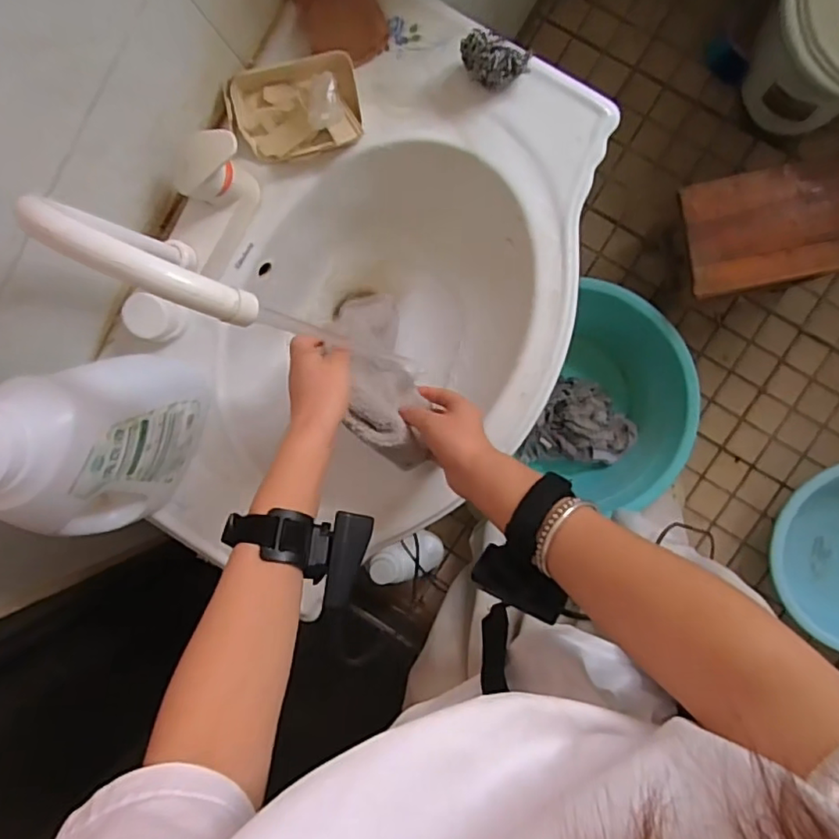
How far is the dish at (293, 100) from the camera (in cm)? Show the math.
Endpoints: (229, 122), (358, 93)
Real span ~ 12.8 cm
Span in the image = sqrt((358 - 229)**2 + (122 - 93)**2) = 132 px
Focal length ~ 590 px
Distance = focal length * real span / span in the image = 590 * 12.8 / 132 = 57.2 cm
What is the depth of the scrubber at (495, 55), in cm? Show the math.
Endpoints: (461, 39), (522, 74)
Real span ~ 6.4 cm
Span in the image = sqrt((522 - 461)**2 + (74 - 39)**2) = 70 px
Distance = focal length * real span / span in the image = 590 * 6.4 / 70 = 53.9 cm
